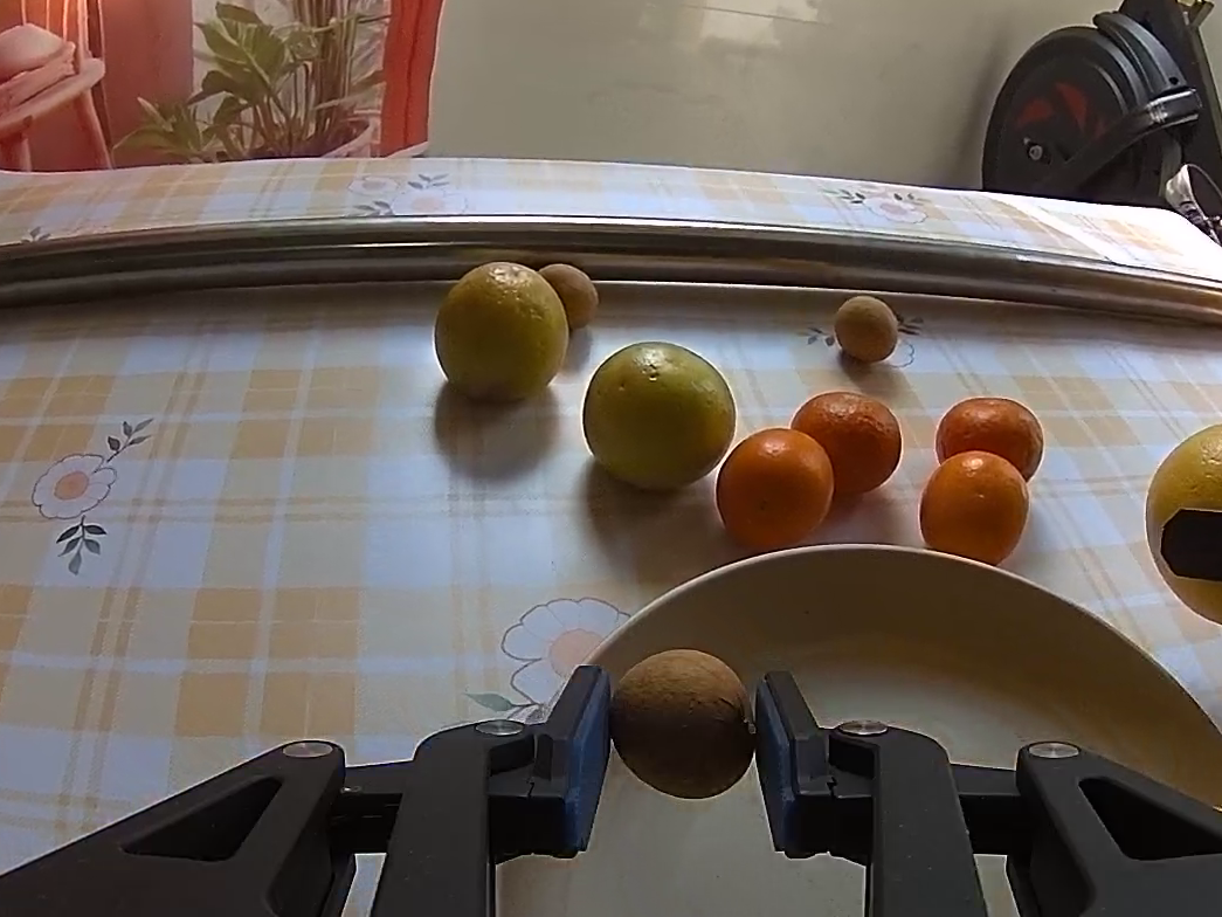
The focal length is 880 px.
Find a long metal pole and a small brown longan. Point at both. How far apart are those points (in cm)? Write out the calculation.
Long metal pole: pixel (577, 246), depth: about 35.0 cm
Small brown longan: pixel (682, 721), depth: about 13.4 cm
Difference in the image plane: about 14.2 cm
Depth difference = 35.0 - 13.4 = 21.6 cm
Total distance = sqrt(difference in the image plane^2 + depth difference^2) = sqrt(14.2^2 + 21.6^2) = 25.8 cm
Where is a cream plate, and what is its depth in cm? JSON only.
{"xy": [940, 627], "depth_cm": 23.5}
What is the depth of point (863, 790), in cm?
10.1
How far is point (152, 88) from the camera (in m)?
0.736
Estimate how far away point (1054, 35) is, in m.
1.198
